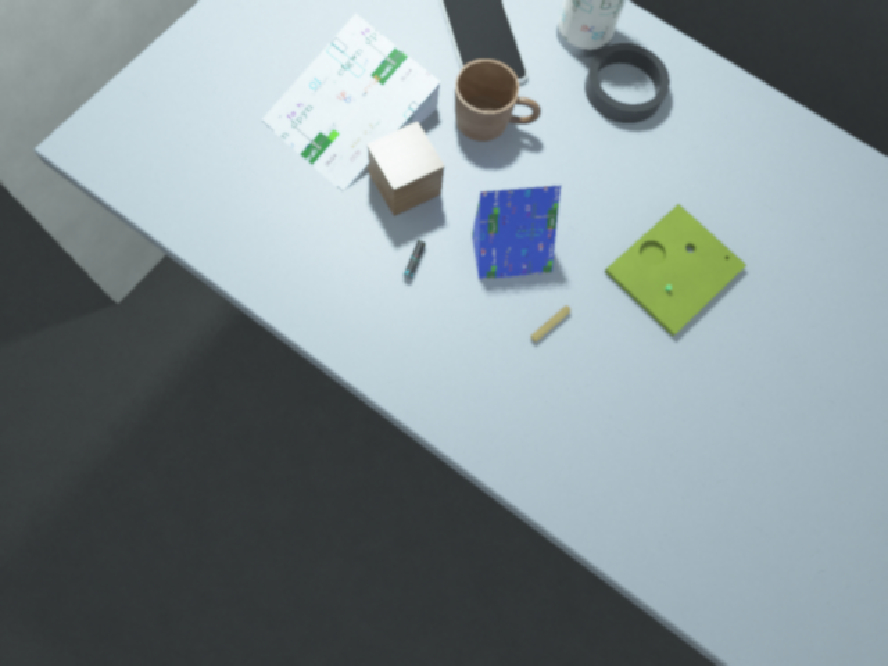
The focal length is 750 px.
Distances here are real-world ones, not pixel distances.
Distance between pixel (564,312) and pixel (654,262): 123 mm
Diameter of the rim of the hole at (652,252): 30 mm
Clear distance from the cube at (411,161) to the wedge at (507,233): 59 mm
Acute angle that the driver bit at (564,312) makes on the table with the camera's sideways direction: 42°
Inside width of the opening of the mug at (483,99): 66 mm
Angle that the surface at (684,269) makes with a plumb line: 90°
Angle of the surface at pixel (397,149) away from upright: 90°
